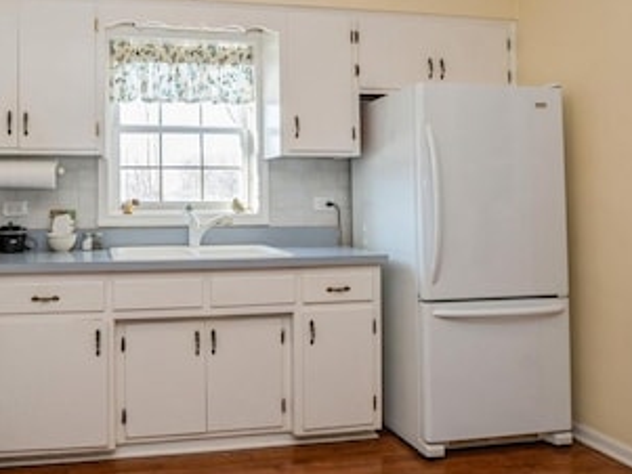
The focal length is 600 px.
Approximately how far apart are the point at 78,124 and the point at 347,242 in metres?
1.64

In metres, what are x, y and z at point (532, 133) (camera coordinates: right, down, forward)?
(0.95, -0.49, 2.96)

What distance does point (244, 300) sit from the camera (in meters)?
2.66

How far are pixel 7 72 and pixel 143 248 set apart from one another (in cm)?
111

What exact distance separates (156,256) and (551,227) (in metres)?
1.85

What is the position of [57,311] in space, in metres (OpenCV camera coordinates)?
(-1.10, 0.32, 2.37)

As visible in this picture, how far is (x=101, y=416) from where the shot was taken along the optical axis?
8.08 feet

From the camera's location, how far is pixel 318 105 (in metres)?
3.10

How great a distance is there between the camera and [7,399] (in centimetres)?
232

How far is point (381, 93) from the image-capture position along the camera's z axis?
130 inches

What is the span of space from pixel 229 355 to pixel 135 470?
63 cm

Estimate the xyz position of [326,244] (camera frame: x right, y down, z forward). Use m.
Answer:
(0.03, 0.03, 3.42)

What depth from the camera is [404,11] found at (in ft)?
10.8

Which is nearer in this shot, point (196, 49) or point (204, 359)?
point (204, 359)

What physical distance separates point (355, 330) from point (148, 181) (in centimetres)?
134

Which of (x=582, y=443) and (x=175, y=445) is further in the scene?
(x=582, y=443)

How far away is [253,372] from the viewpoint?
2712 millimetres

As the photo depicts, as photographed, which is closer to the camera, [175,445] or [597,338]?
[175,445]

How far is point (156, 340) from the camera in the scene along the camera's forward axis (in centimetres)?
254

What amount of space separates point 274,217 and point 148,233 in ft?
2.32

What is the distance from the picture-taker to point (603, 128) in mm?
3021
